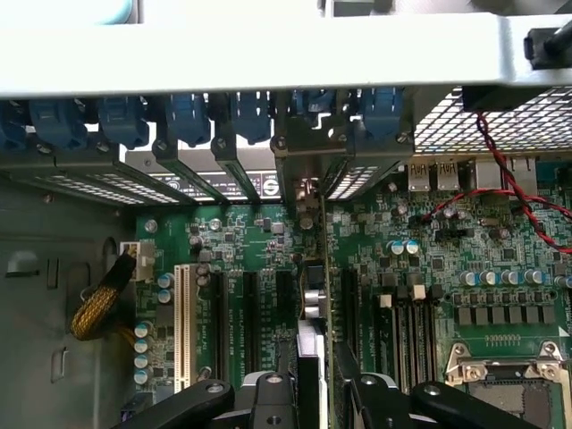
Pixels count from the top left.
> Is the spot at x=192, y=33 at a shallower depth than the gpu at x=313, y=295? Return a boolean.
true
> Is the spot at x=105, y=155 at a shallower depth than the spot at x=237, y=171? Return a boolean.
true
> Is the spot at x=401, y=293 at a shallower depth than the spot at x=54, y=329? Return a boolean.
false
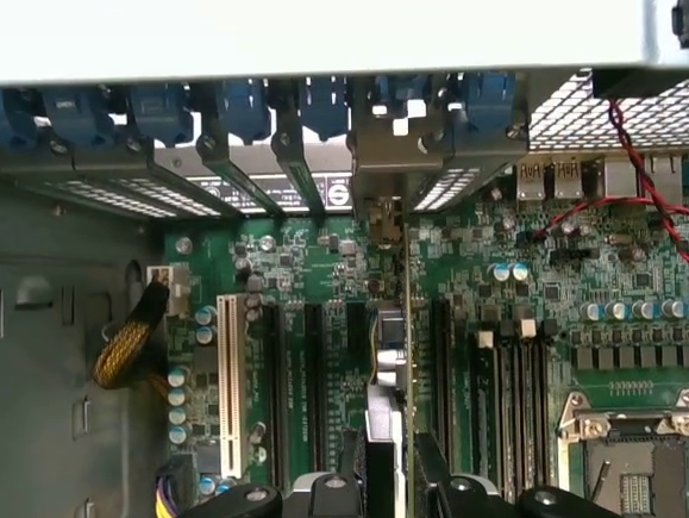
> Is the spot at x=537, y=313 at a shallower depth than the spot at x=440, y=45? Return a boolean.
false
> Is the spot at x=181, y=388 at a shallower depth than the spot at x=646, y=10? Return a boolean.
false
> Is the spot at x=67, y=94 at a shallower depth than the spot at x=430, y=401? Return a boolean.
true
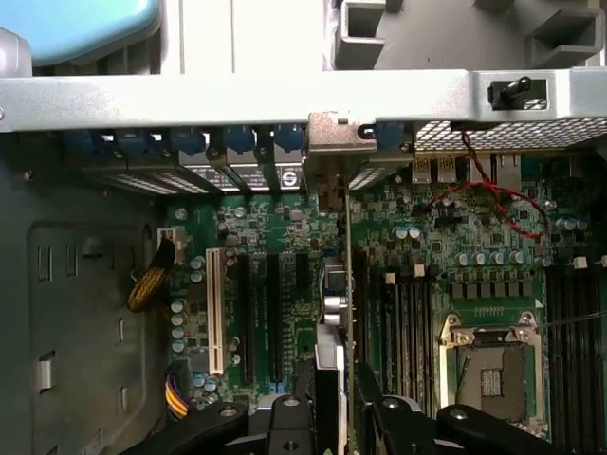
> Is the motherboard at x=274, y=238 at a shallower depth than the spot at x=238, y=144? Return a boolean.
false
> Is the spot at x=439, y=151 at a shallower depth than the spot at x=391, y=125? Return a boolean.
false
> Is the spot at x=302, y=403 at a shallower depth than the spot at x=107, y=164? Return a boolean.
true
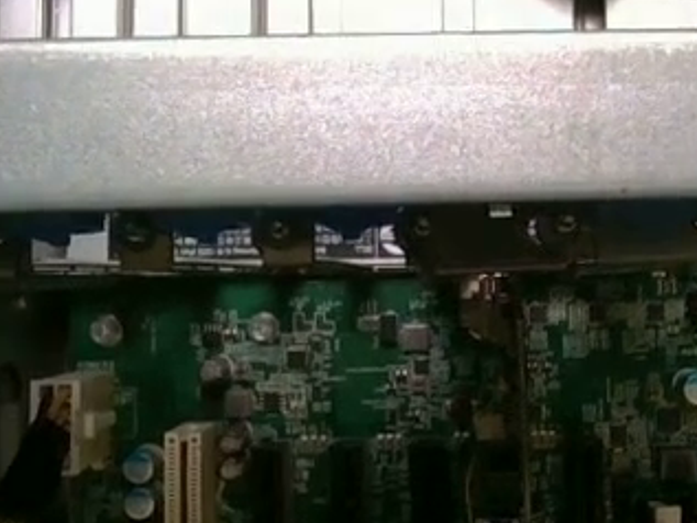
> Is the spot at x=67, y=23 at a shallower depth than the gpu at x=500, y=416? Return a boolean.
false
